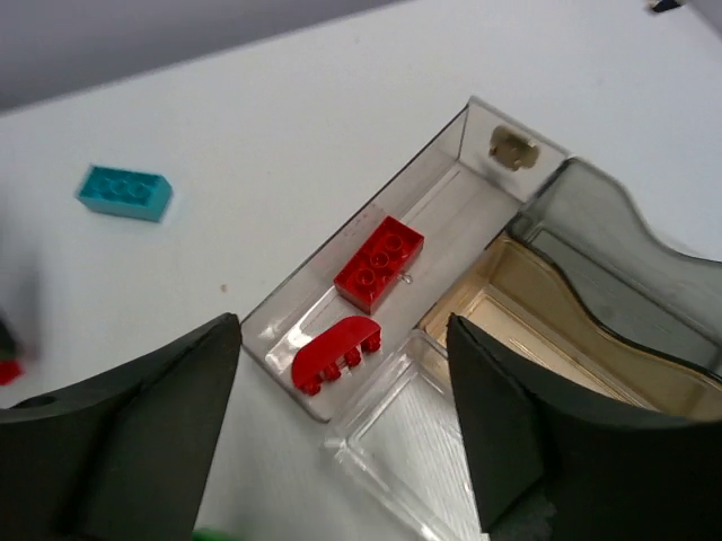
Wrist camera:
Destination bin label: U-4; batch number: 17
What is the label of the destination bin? U-4
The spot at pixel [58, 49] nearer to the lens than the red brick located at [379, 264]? nope
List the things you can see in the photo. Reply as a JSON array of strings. ["teal toy brick", "red toy brick", "red toy piece with a curved edge", "clear plastic containers", "tinted plastic containers", "dark gripper fingers", "white table"]
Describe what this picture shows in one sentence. Two dark gripper fingers reach over a white table where clear and tinted plastic containers sit, one holding two red toy pieces, with a teal brick lying off to the side.
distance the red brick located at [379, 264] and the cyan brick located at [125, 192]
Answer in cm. 21.1 cm
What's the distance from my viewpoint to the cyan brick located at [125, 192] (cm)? 34.7 cm
